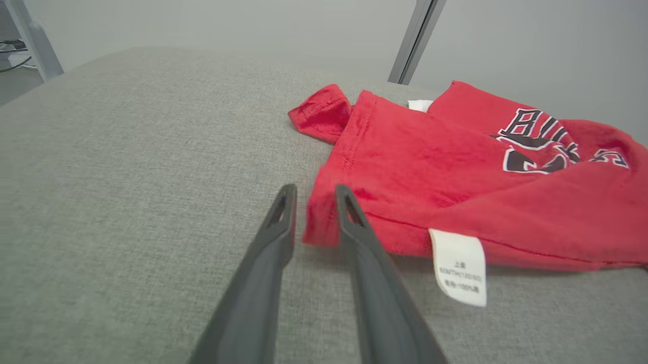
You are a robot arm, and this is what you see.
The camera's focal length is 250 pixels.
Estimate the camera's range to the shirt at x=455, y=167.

about 20.1 centimetres

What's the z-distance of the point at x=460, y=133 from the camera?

about 22.1 centimetres

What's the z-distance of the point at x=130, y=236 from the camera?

about 13.5 centimetres

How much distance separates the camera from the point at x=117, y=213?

about 14.3 centimetres

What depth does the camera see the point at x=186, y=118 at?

about 21.3 centimetres

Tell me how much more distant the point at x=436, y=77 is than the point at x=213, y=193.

about 49.2 centimetres

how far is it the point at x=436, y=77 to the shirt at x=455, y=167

about 55.4 centimetres

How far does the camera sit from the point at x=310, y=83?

about 30.2 centimetres

